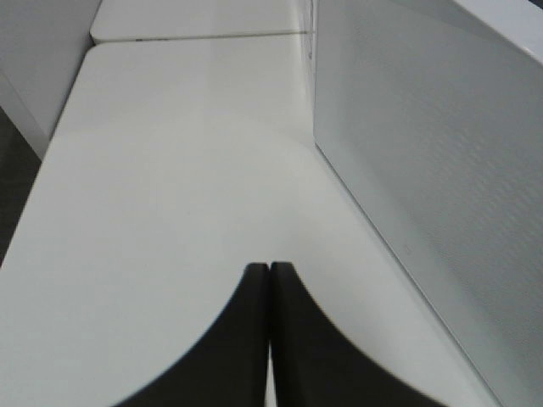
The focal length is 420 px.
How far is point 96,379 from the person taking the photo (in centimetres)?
34.3

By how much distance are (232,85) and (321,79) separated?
186 millimetres

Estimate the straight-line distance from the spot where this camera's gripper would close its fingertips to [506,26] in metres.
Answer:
0.162

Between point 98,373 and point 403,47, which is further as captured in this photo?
point 98,373

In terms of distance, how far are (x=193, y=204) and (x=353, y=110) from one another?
19.2 cm

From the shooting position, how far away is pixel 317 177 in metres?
0.443

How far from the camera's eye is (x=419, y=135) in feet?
0.896

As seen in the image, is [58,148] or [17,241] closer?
[17,241]

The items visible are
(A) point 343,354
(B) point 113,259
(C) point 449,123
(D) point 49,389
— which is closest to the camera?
(A) point 343,354

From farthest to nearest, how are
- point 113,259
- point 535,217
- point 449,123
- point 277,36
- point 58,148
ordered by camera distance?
point 277,36, point 58,148, point 113,259, point 449,123, point 535,217

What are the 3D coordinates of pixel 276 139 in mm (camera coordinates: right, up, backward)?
(7, 52, -480)

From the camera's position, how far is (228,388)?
62mm

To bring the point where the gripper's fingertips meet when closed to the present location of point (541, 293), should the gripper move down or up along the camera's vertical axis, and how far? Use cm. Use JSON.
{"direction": "down", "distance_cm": 2.6}

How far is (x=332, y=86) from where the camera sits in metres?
0.371

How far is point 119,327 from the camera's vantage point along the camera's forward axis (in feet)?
1.204

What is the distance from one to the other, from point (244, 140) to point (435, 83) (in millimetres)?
274

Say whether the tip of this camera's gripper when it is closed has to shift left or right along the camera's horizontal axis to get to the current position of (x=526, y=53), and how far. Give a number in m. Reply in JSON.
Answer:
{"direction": "right", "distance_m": 0.109}

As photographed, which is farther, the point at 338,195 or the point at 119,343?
the point at 338,195

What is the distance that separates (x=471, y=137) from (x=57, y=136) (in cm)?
46.8

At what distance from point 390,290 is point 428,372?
0.068 metres

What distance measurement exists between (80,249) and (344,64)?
1.005ft

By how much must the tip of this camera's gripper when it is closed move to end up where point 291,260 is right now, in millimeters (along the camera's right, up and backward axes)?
(20, -39, -268)

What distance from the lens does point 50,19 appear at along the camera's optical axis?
53.6cm

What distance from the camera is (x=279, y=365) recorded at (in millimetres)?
88

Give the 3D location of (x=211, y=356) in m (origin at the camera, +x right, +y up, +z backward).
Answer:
(-0.010, -0.030, -0.073)

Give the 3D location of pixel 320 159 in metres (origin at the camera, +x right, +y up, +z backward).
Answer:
(0.055, 0.028, -0.458)

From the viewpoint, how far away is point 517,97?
0.626 ft
